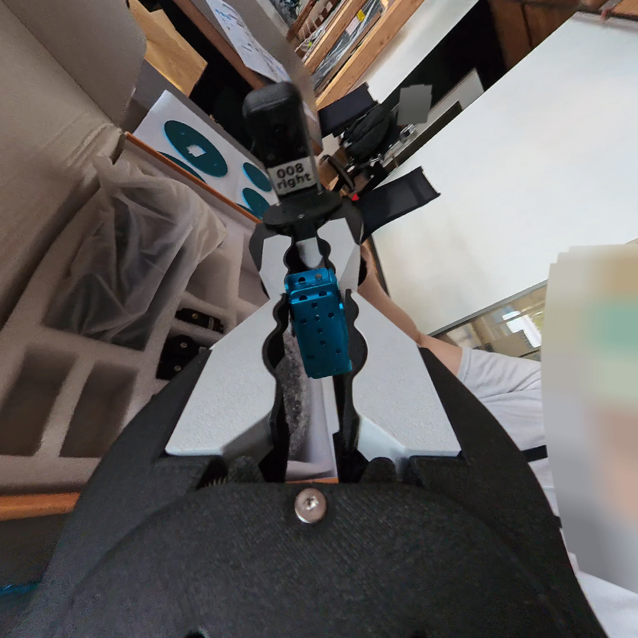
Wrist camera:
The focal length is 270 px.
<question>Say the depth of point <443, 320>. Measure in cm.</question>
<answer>approx. 257.4 cm</answer>
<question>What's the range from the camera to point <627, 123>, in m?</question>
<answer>approx. 2.137 m</answer>
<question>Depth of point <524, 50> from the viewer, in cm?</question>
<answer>approx. 429.7 cm</answer>
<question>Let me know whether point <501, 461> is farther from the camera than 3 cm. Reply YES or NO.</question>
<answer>YES</answer>
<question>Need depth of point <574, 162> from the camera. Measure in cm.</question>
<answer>approx. 230.5 cm</answer>
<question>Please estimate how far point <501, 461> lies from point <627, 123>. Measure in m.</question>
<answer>approx. 3.563 m</answer>
